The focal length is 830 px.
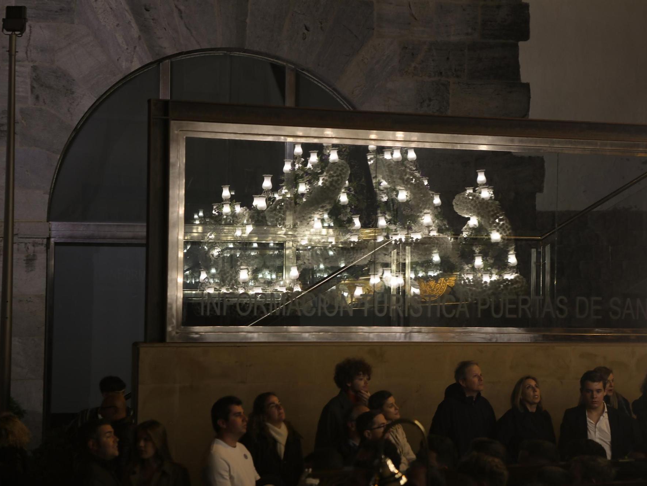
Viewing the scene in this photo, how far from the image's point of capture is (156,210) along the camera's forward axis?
6.29 m

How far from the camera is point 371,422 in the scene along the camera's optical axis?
479 cm

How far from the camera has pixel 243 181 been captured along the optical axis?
6453 mm

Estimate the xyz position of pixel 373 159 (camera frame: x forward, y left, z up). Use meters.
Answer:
(6.75, -0.40, 0.68)

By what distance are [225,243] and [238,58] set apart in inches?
196

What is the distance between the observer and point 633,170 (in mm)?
7201

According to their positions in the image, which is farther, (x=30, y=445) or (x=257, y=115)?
(x=30, y=445)

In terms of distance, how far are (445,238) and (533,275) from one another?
82 centimetres

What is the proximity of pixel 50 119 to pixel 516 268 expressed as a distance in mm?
5841

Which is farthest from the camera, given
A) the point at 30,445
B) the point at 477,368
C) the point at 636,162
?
the point at 30,445

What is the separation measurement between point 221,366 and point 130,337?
4.34 meters

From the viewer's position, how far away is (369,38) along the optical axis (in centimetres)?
1094

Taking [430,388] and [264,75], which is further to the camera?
[264,75]

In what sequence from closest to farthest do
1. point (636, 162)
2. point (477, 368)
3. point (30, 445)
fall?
point (477, 368) → point (636, 162) → point (30, 445)

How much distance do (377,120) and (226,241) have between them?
156cm

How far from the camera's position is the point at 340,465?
4.72 metres

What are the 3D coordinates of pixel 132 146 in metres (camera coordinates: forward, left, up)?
(10.25, 2.35, 1.19)

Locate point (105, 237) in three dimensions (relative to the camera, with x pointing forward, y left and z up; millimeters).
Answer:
(10101, 2646, 62)

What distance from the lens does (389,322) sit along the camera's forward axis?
669 cm

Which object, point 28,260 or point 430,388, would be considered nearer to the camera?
point 430,388

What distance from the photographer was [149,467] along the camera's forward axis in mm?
4619

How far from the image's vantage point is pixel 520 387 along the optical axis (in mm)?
6040

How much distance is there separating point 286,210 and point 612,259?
282 centimetres
